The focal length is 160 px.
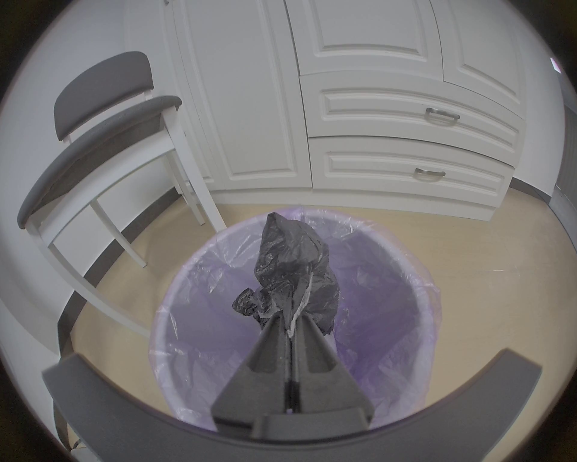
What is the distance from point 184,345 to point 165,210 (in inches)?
44.26

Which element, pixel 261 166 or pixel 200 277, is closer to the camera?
pixel 200 277

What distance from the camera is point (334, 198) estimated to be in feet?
1.867

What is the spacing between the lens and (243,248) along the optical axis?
18.5 centimetres

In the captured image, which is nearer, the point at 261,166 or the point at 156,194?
the point at 261,166

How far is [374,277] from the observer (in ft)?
0.458

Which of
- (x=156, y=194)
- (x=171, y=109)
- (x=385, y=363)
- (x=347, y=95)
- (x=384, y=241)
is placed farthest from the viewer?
(x=156, y=194)

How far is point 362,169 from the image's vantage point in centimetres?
45.5

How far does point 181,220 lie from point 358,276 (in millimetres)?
885

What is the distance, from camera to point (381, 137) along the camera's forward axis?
1.202 feet

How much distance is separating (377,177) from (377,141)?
119 mm

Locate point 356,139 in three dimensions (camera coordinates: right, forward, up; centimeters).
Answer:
(20.0, 39.9, 26.8)

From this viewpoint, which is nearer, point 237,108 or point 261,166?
point 237,108

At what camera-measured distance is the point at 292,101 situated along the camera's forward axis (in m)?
0.375

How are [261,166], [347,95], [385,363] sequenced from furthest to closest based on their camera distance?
[261,166]
[347,95]
[385,363]

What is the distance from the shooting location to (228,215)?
0.683 m

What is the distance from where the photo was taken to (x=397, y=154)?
15.03 inches

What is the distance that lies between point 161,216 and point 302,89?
3.457 feet

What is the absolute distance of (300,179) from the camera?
552mm

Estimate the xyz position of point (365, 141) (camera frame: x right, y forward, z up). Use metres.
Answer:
(0.226, 0.393, 0.263)

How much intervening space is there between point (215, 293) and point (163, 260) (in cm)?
56.2

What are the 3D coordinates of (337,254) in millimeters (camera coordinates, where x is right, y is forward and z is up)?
(56, 174, -27)

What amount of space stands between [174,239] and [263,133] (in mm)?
594
